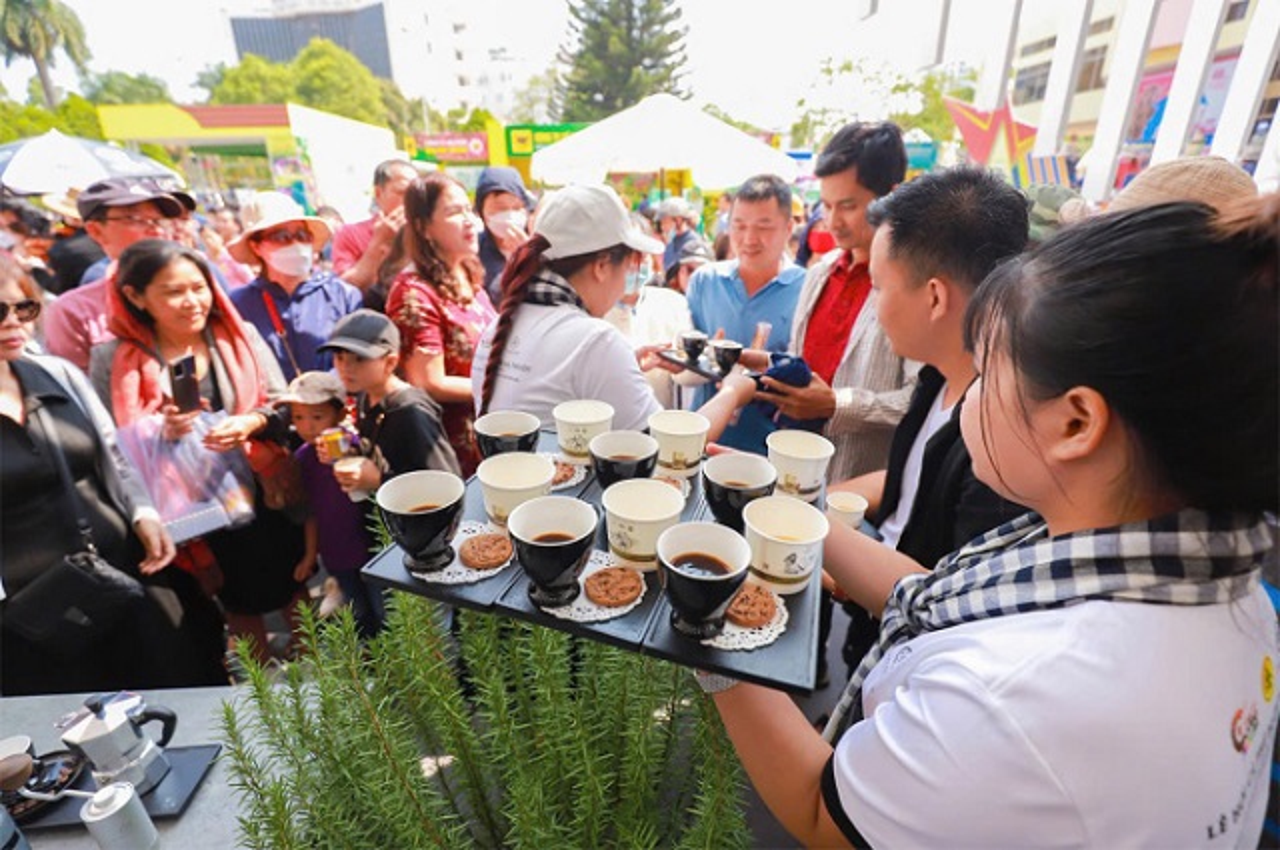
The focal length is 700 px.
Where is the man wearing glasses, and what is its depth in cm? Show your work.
Pixel: (113, 235)
Edges: (61, 357), (141, 183)
Size in the image = √((141 - 61)² + (357 - 183)²) = 192 px
Real size ≈ 54.3 cm
Depth = focal length · real size / size in the image = 700 · 54.3 / 192 = 198.0 cm
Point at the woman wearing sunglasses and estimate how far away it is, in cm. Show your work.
Pixel: (289, 283)
Edges: (267, 193), (313, 371)
Size in the image = √((313 - 267)² + (371 - 193)²) = 184 px
Real size ≈ 54.9 cm
Depth = focal length · real size / size in the image = 700 · 54.9 / 184 = 208.9 cm
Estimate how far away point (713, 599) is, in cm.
77.9
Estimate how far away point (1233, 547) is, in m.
0.631
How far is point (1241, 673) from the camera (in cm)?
63.4
